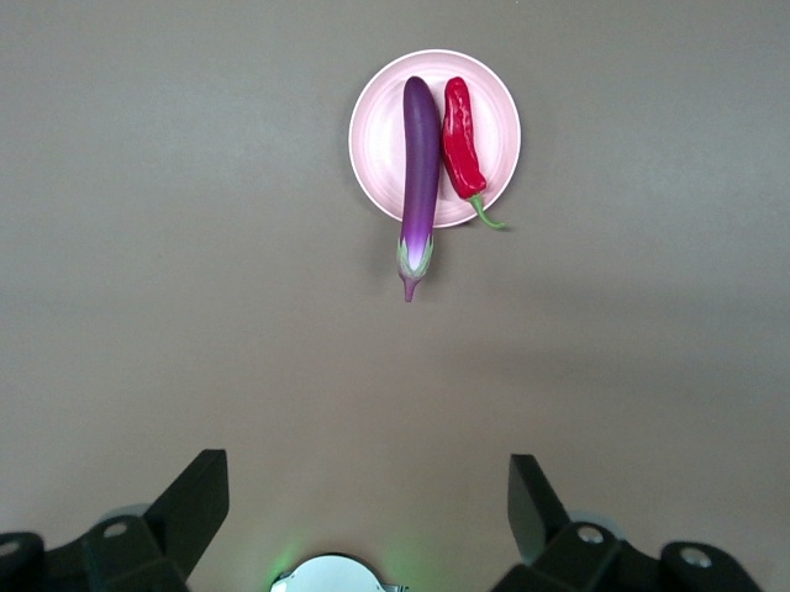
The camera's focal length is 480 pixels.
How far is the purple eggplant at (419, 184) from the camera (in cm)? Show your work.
Physical size ≈ 22.6 cm
Edge pixels: (416, 284), (423, 81)
Size in the image = √((423 − 416)² + (284 − 81)²) = 203 px
Distance from the camera = focal length × physical size ÷ size in the image = 480 × 22.6 ÷ 203 = 53.4 cm
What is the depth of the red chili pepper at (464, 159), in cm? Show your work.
Physical size ≈ 15.6 cm
Edge pixels: (445, 86), (481, 219)
Size in the image = √((481 − 445)² + (219 − 86)²) = 138 px
Distance from the camera = focal length × physical size ÷ size in the image = 480 × 15.6 ÷ 138 = 54.3 cm
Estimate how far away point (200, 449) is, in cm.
67.3
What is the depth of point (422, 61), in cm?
54.4
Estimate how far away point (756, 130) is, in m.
0.561
